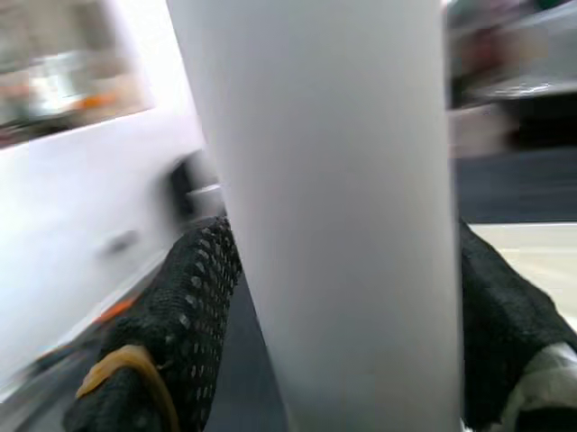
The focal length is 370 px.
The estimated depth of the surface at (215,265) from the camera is 7.3 cm.
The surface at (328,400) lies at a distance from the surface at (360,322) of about 1.5 cm.
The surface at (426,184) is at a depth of 5.1 cm.
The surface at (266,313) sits 6.0 cm from the camera.
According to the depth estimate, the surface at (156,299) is 6.1 cm from the camera.
